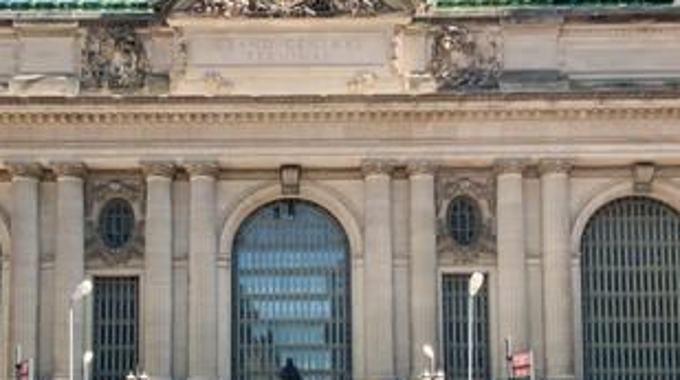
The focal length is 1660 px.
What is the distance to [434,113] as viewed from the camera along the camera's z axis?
65945 mm

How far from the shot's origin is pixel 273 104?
65.4 meters

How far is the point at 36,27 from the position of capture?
2646 inches

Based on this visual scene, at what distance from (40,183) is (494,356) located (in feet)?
63.9

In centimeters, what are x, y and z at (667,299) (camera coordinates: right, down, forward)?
(1336, 448, 6780)

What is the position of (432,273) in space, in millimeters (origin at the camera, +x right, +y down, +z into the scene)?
(3670, 3323, 65930)

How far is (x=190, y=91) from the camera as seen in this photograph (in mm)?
66318

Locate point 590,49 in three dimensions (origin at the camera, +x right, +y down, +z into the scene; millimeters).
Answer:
(10236, -5747, 67986)

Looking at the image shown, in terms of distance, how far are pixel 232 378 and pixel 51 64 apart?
48.6 ft

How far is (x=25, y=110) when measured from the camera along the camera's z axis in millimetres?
65425

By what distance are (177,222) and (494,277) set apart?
42.3 feet

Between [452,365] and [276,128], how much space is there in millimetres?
11817

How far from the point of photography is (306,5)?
67143 millimetres

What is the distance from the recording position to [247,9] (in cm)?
6690

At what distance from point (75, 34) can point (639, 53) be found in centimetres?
2295

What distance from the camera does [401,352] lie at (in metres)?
65.7

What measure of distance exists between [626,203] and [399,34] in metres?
11.6

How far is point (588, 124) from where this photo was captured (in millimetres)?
66128
